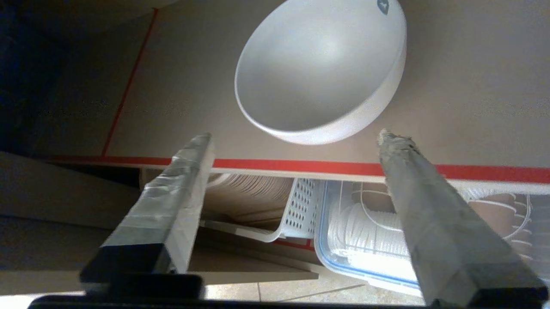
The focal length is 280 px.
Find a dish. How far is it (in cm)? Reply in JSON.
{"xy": [320, 73], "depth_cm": 21.6}
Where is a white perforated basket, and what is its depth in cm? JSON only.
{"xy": [301, 206], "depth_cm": 51.0}
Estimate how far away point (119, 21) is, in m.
0.490
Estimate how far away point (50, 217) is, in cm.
52.5
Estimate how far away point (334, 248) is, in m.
0.384
